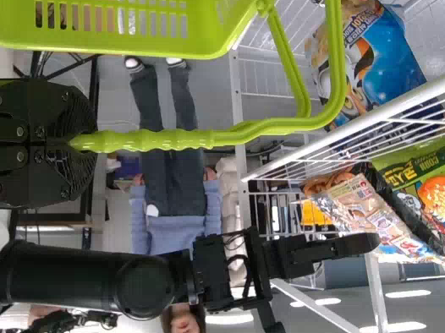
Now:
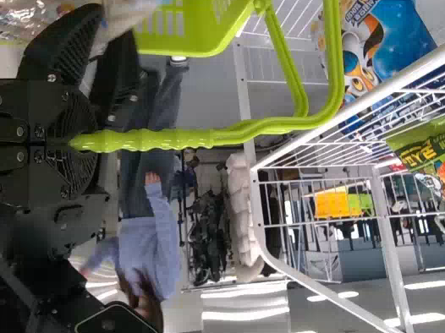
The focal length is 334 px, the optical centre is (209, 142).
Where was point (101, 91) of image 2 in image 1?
moved
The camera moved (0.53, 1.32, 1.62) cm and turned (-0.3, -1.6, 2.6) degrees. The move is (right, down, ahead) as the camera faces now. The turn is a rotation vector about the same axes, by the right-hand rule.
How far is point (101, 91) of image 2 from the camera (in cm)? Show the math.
In image 1: it moved, so can't triangulate
Depth: about 22.8 cm
